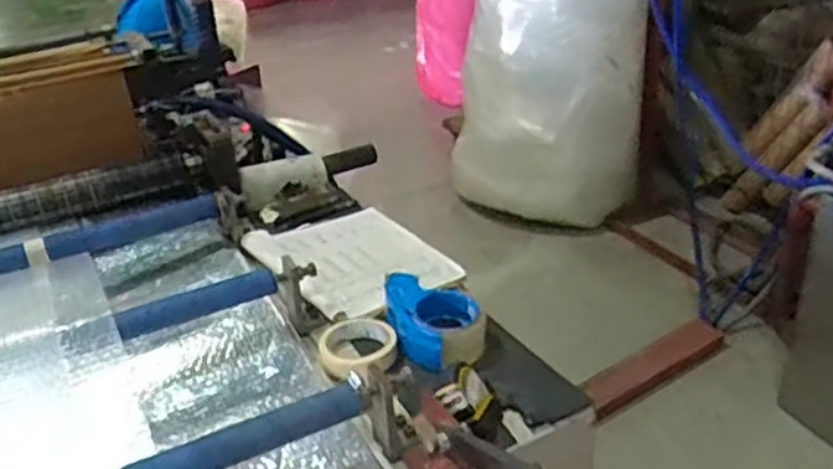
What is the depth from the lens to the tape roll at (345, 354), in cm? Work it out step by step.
Edges: (317, 348), (397, 348)
Real size parallel to the image plane ≈ 9.8 cm
Apparent size = 397 - 317 = 80 px
Focal length ≈ 790 px
Depth = focal length * real size / apparent size = 790 * 9.8 / 80 = 96.8 cm
